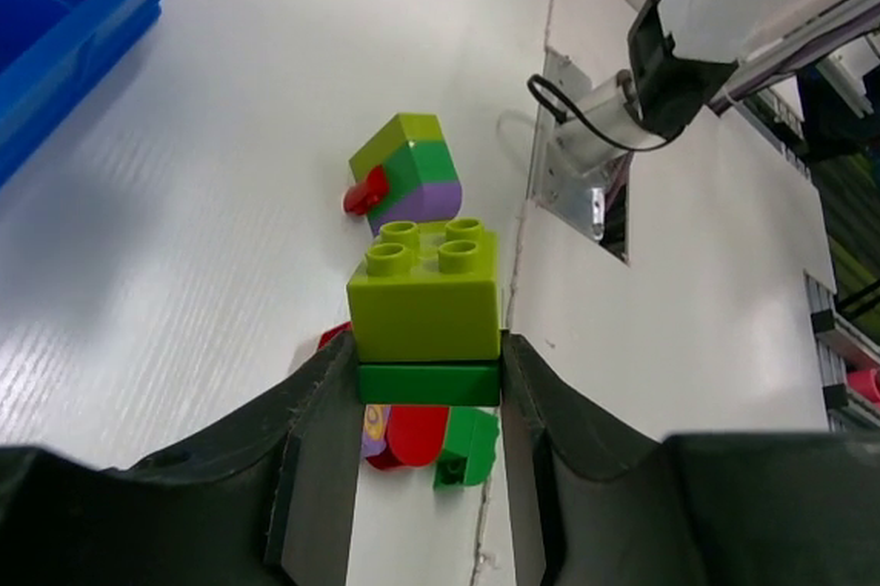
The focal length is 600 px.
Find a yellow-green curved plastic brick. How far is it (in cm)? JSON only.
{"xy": [425, 286], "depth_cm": 12.6}
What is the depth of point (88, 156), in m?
0.308
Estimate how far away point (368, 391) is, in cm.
13.5
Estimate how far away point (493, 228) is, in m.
0.482
